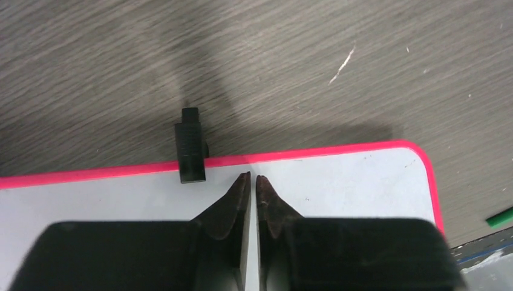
**Question:** The distance from the gripper fingertips to the black clip is what in cm? Reply in plain English.
**Answer:** Straight-line range from the fingertips to the black clip: 4.1 cm.

**Question:** fingertips to the green marker, forward component along the gripper's axis only in cm? Reply in plain English.
**Answer:** Looking down the gripper's axis, the fingertips are behind the green marker by 5.9 cm.

**Question:** Estimate the distance from the fingertips to the red strip. In cm, please. Reply in plain English.
**Answer:** The distance from the fingertips to the red strip is 10.2 cm.

**Question:** hmm, the green marker... left of my hand or right? Reply in plain English.
**Answer:** Compared with the jaws, the green marker is off to the right.

